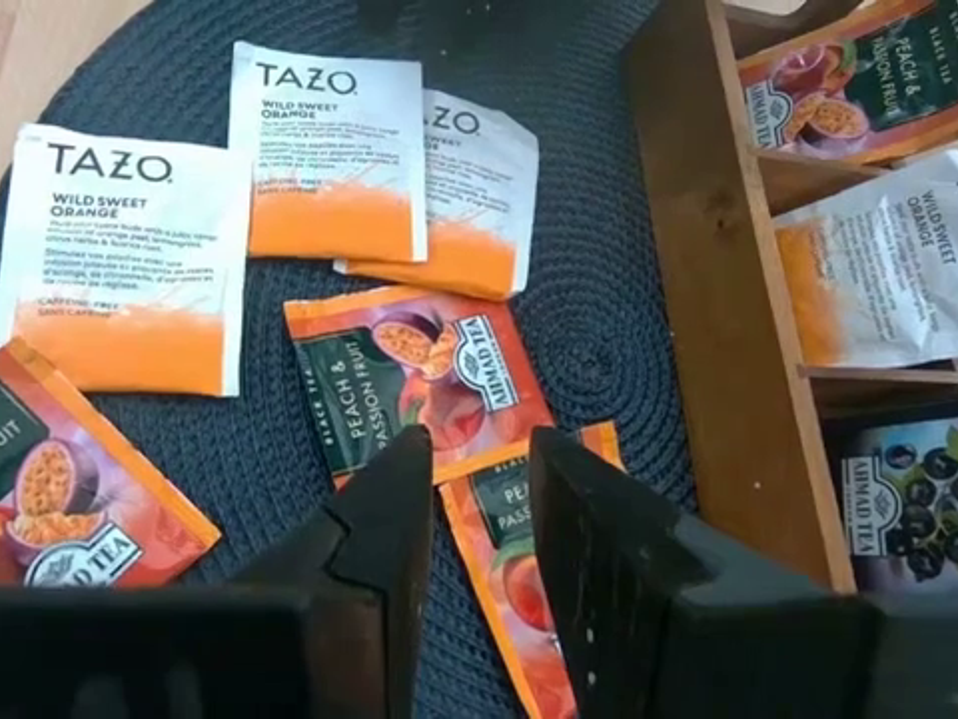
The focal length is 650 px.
**Which way, up or down in the wrist camera picture, should the jaws move so they point straight at the wooden tray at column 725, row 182?
[1] up
[2] down**
1

**How far to the left or right of where the gripper is pointing is the wooden tray?
[1] 9.6 cm to the left
[2] 9.6 cm to the right**
2

**i need the depth for the wooden tray
[1] 10.7 cm
[2] 22.6 cm**
2

